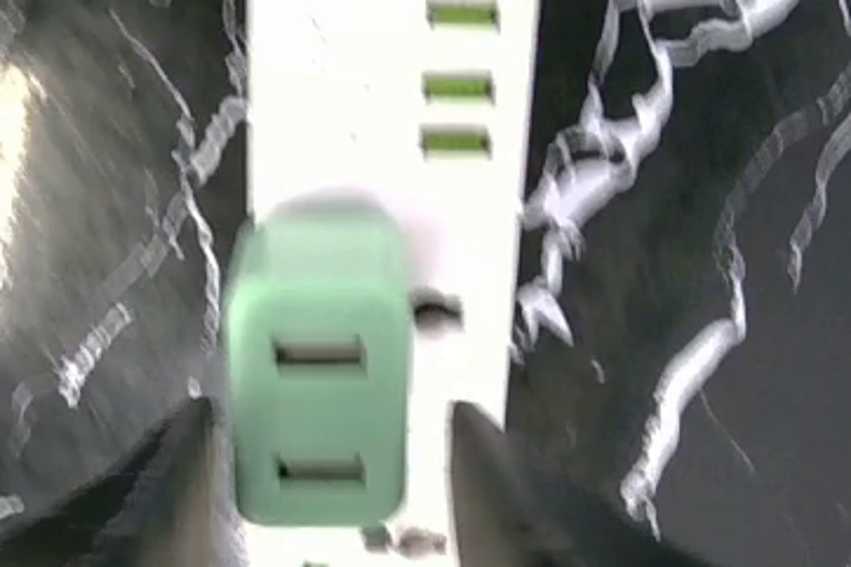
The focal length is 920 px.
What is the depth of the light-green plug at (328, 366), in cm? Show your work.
Physical span ≈ 2.6 cm
Endpoints: (225, 369), (411, 364)
Span in the image = √((411 - 225)² + (369 - 364)²) = 186 px
Distance from the camera = focal length × physical span / span in the image = 920 × 2.6 / 186 = 12.9 cm
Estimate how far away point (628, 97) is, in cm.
18.9
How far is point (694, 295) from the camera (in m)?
0.201
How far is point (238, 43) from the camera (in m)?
0.188
